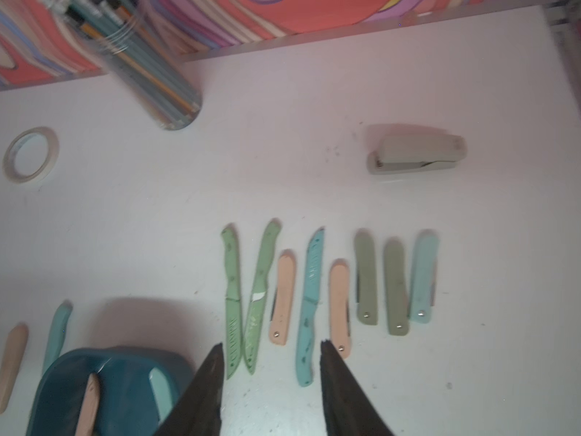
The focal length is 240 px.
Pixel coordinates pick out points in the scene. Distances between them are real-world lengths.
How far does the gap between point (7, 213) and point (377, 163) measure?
0.579m

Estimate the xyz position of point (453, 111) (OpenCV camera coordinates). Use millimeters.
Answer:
(231, -141, 362)

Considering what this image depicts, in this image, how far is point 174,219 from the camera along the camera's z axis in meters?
0.348

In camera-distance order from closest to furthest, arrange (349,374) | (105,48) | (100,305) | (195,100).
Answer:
1. (349,374)
2. (105,48)
3. (100,305)
4. (195,100)

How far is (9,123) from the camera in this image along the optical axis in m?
0.408

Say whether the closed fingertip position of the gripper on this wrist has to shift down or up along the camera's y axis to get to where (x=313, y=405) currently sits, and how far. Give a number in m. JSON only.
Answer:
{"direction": "down", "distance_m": 0.150}

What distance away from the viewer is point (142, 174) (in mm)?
369

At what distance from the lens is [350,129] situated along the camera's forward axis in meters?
0.365

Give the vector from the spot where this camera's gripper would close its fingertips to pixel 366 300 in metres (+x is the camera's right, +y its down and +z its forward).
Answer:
(0.096, 0.042, 0.205)

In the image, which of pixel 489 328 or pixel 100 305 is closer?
pixel 489 328

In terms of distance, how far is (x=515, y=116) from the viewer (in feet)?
1.171

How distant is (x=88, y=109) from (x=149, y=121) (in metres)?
0.124

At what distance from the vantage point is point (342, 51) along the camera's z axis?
405mm

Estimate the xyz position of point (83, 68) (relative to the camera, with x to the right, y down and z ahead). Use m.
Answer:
(-0.389, -0.261, 0.435)

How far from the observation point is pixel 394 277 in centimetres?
30.7

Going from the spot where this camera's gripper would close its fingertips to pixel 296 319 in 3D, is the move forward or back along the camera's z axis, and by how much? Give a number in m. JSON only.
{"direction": "forward", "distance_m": 0.207}

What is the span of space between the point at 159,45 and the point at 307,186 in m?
0.253

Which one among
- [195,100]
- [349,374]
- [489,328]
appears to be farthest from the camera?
[195,100]

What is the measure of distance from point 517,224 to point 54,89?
755mm

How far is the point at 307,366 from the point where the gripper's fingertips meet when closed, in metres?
0.221

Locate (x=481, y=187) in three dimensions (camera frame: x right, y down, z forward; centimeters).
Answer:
(24.7, -3.7, 33.3)

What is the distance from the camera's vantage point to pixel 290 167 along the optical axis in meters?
0.356

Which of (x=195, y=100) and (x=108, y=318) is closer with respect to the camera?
(x=108, y=318)

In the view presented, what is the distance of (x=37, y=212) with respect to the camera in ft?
1.194

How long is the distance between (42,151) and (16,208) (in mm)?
96

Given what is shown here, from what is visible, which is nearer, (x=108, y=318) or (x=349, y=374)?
(x=349, y=374)

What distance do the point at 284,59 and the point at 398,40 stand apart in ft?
0.607
